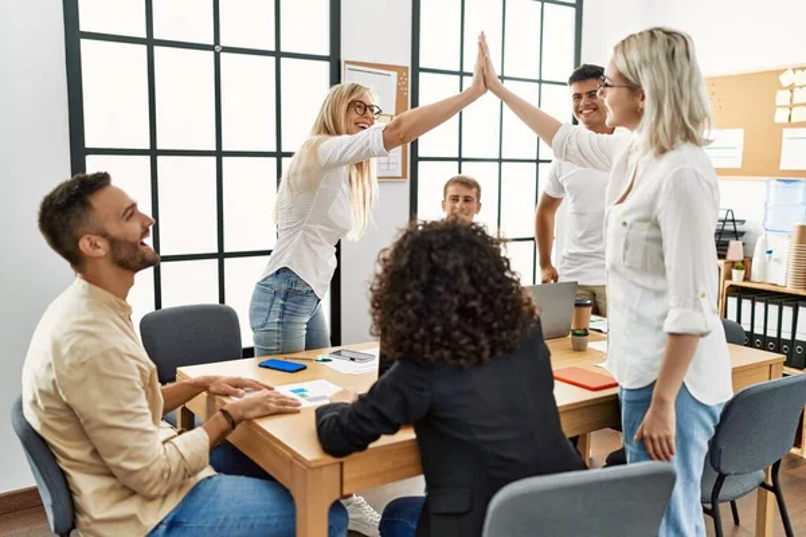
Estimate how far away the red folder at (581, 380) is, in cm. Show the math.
Edges: (553, 370), (617, 385)
True span ≈ 19.9 cm
Apparent span = √((617 - 553)² + (385 - 370)²) = 66 px
Focal length ≈ 740 px
Depth = focal length × true span / apparent span = 740 × 19.9 / 66 = 223.1 cm
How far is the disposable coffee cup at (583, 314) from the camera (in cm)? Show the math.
Edges: (584, 298), (580, 329)
True span ≈ 12.0 cm
Apparent span = √((584 - 580)² + (329 - 298)²) = 31 px
Depth = focal length × true span / apparent span = 740 × 12.0 / 31 = 286.5 cm
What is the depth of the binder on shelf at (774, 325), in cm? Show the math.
Edges: (775, 298), (772, 352)
True span ≈ 28.0 cm
Apparent span = √((775 - 772)² + (352 - 298)²) = 54 px
Depth = focal length × true span / apparent span = 740 × 28.0 / 54 = 383.7 cm
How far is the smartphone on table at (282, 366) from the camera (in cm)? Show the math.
Edges: (260, 361), (305, 369)
True span ≈ 14.8 cm
Apparent span = √((305 - 260)² + (369 - 361)²) = 46 px
Depth = focal length × true span / apparent span = 740 × 14.8 / 46 = 238.1 cm
